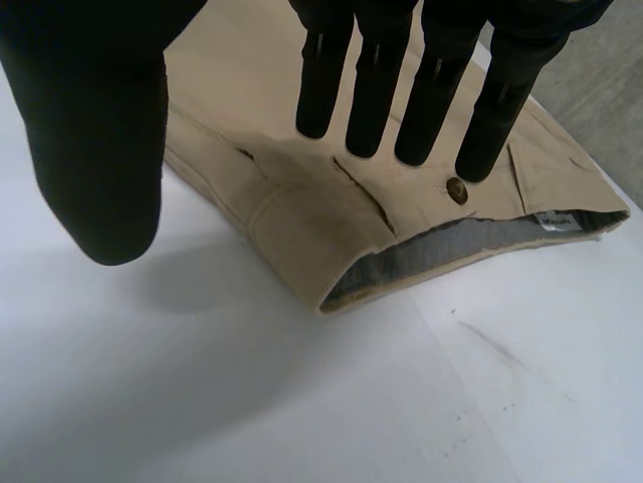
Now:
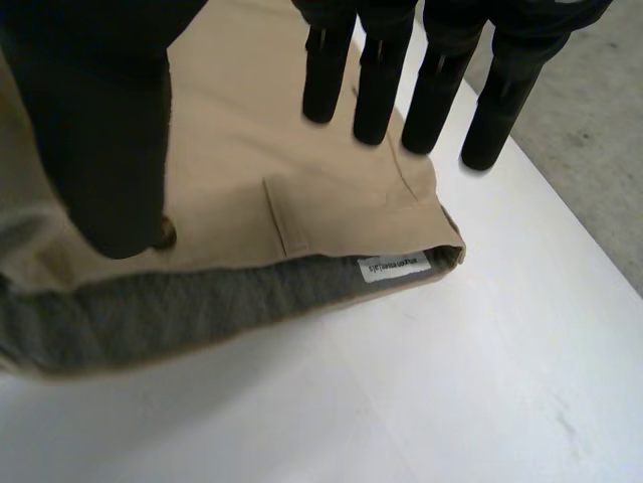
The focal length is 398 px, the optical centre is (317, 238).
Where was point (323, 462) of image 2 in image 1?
out of view
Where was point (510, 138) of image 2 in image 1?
[625, 193]
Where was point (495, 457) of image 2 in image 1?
out of view
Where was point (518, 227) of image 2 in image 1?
out of view
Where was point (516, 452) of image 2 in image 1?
out of view
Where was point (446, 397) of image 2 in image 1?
out of view
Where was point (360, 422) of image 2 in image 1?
out of view
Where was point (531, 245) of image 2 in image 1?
out of view
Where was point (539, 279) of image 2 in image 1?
out of view
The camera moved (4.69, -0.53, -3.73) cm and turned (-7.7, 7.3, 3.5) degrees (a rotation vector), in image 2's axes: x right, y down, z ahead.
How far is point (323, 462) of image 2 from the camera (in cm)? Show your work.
Match in image 1: out of view, so can't triangulate
Depth by eye ≈ 18.8 cm
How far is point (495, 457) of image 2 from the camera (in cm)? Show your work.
Match in image 1: out of view, so can't triangulate
Depth by eye ≈ 25.0 cm
